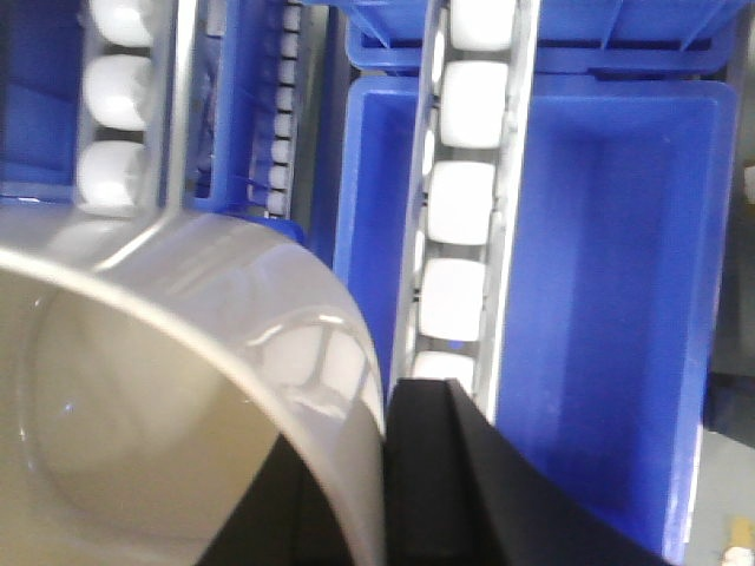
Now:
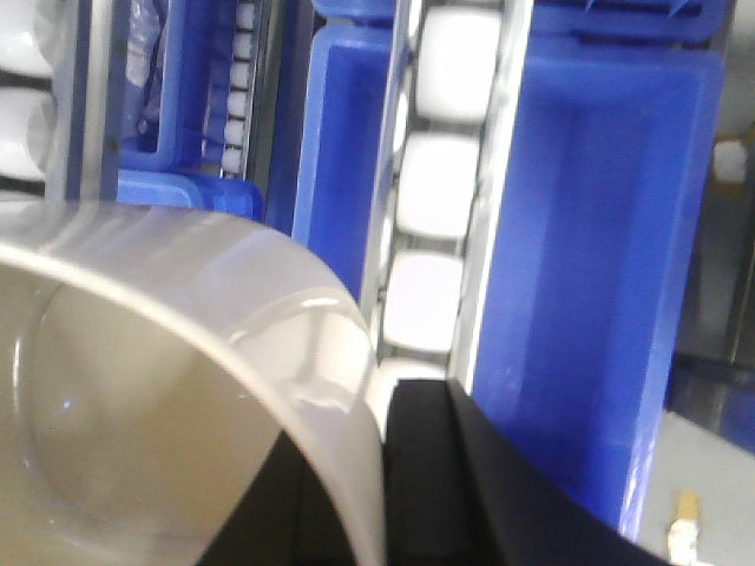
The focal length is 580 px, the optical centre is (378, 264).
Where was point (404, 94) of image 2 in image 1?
[430, 129]
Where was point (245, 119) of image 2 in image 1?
[288, 165]
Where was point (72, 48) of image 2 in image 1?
[160, 106]
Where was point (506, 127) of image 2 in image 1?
[517, 151]
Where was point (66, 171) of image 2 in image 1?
[155, 207]
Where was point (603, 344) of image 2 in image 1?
[641, 366]
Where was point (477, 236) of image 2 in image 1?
[496, 243]
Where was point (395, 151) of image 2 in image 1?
[424, 175]
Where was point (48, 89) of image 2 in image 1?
[141, 140]
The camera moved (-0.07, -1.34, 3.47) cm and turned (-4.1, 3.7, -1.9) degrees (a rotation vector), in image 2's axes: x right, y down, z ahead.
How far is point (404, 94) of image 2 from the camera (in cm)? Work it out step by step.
In image 1: (430, 129)
Lens distortion: small
Corrected for the turn = (430, 129) rotated by (4.1, -3.7, 1.9) degrees = (398, 86)
Parallax in y = 86 - 94 = -8 px, too small to triangulate
Depth ≈ 18.6 cm
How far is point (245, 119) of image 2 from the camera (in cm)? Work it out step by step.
In image 1: (288, 165)
Lens distortion: small
Corrected for the turn = (288, 165) rotated by (4.1, -3.7, 1.9) degrees = (252, 117)
Parallax in x = 252 - 245 = 7 px, too small to triangulate
Depth ≈ 68.6 cm
